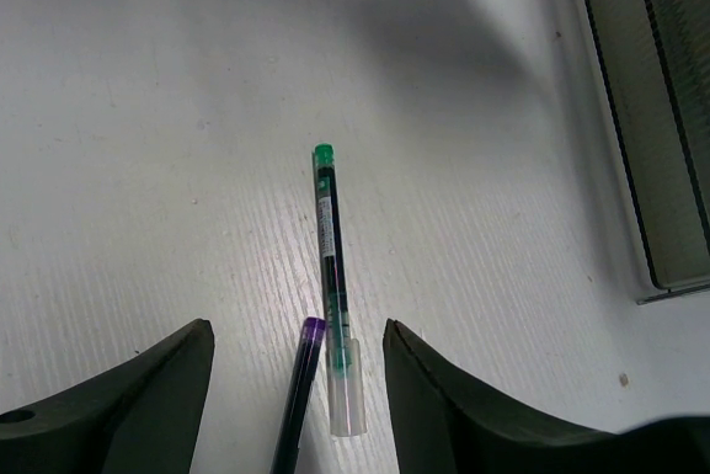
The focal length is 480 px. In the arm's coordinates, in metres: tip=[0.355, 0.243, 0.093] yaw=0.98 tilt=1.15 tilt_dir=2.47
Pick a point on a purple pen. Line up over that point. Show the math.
Purple pen: pixel (289, 445)
Spot straight below the gripper: (274, 357)
Offset right in the image ~ 0.008 m
Offset up in the image ~ -0.038 m
Image right, in the arm's axes = (cos(yaw), sin(yaw)) = (cos(0.98), sin(0.98)) = (0.557, 0.830)
Image up, in the arm's axes = (-sin(yaw), cos(yaw)) = (-0.830, 0.557)
Move = offset right * image right + offset up * image up = 0.008 * (0.557, 0.830) + (-0.038) * (-0.830, 0.557) = (0.036, -0.015) m
Goal = tip + move = (0.355, 0.243) + (0.036, -0.015) = (0.391, 0.228) m
Length of the move = sqrt(0.036**2 + (-0.015)**2) = 0.039 m
Lined up before moving (within 0.02 m)? 0.039 >= 0.02, so no
